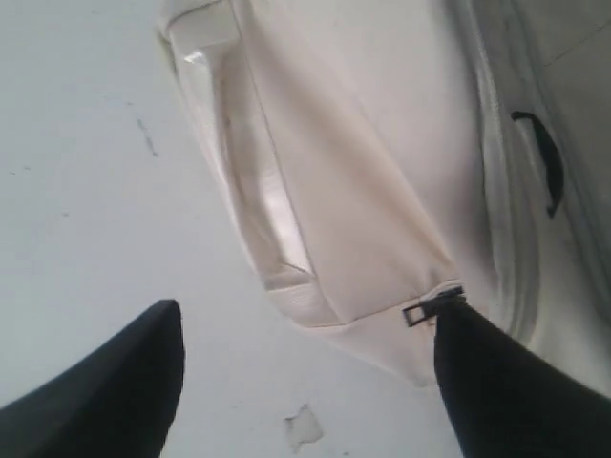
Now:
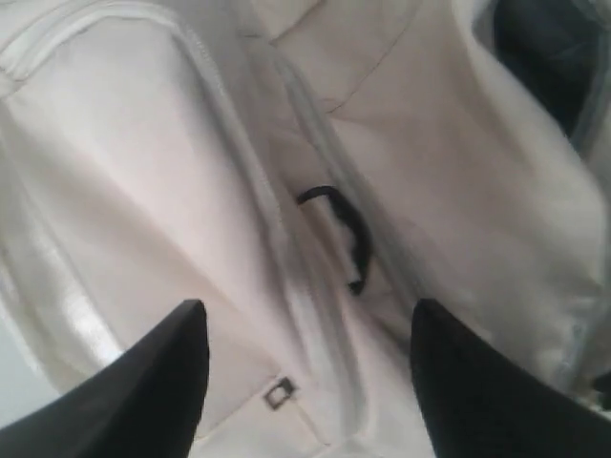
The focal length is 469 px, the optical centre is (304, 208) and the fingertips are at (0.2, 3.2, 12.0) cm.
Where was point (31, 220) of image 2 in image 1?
[250, 101]
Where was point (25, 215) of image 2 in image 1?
[247, 96]
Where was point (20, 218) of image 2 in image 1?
[243, 100]
